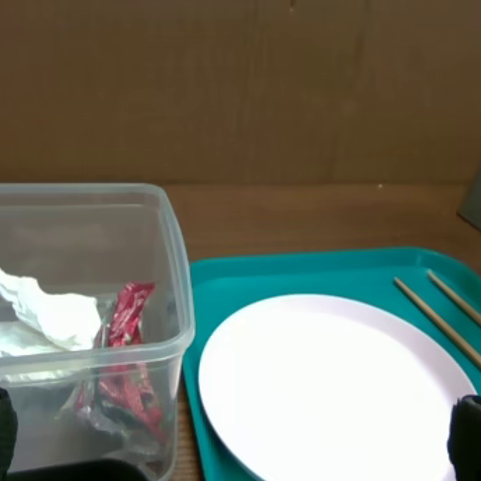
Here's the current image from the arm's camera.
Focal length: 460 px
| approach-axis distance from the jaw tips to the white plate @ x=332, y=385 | 17.4 centimetres |
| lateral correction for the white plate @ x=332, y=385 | right: 6.8 centimetres |
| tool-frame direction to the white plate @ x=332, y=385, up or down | down |
